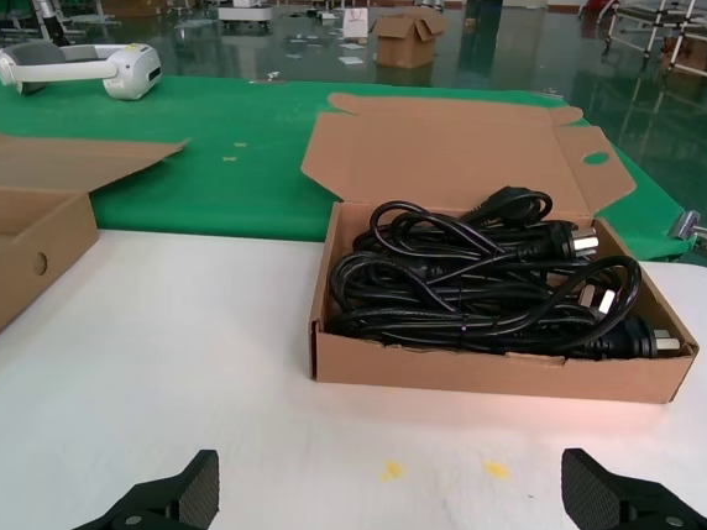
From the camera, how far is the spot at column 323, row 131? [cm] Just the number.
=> 53.4
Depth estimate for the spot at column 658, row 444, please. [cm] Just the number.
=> 29.0
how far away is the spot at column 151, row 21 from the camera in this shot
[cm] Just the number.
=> 575.3
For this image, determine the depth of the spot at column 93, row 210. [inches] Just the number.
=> 18.4
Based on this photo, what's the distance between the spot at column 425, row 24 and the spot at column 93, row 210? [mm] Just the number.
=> 3707
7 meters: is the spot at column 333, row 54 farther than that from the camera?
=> no
